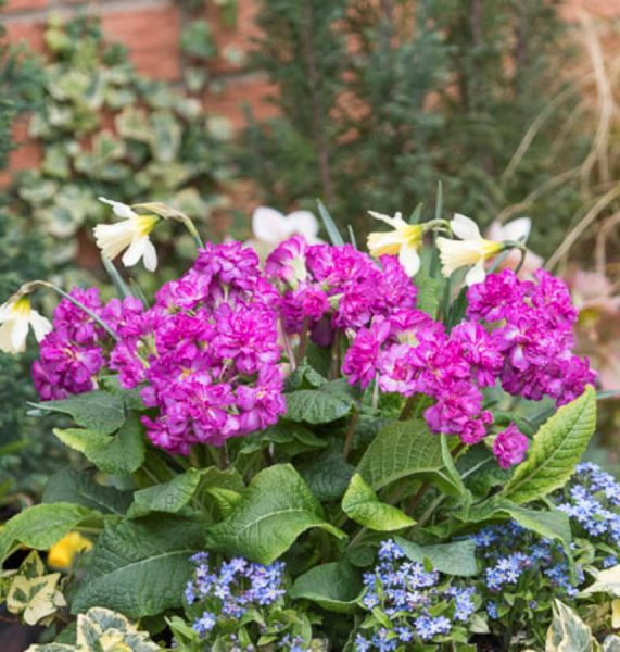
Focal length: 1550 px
To fit around the blue flower cluster at [409, 603], the fingers should spread 6.3 cm.
A grasp on the flower stem at [71, 300] requires a jaw opening of about 0.3 cm.
Between the blue flower cluster at [409, 603] and the brick at [148, 39], the one that comes first in depth is the blue flower cluster.
